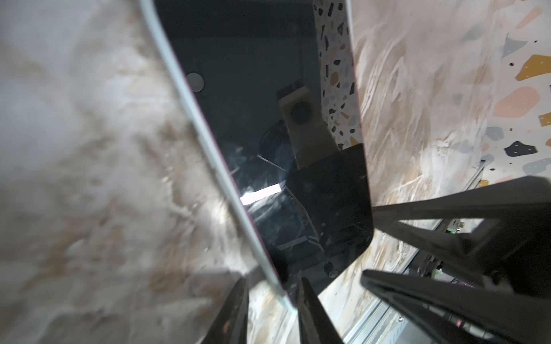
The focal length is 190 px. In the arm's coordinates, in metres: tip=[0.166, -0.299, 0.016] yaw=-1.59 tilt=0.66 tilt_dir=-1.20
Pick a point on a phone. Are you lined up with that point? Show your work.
Phone: pixel (259, 61)
Where the gripper would land if it went straight down: (258, 280)
Offset right in the picture: about -0.002 m
Offset up in the picture: about 0.096 m
Picture right, in the arm's axes = (cos(yaw), sin(yaw)) = (cos(-1.59), sin(-1.59)) = (-0.019, -1.000)
Picture up, in the arm's axes = (-sin(yaw), cos(yaw)) = (1.000, -0.019)
Move = offset right * picture right + offset up * picture up = -0.002 * (-0.019, -1.000) + 0.096 * (1.000, -0.019) = (0.096, 0.000) m
Target = tip + move = (0.166, -0.299) + (0.096, 0.000) = (0.262, -0.299) m
Distance to move = sqrt(0.096^2 + 0.000^2) = 0.096 m
Lined up (within 0.02 m)? 0.096 >= 0.02, so no
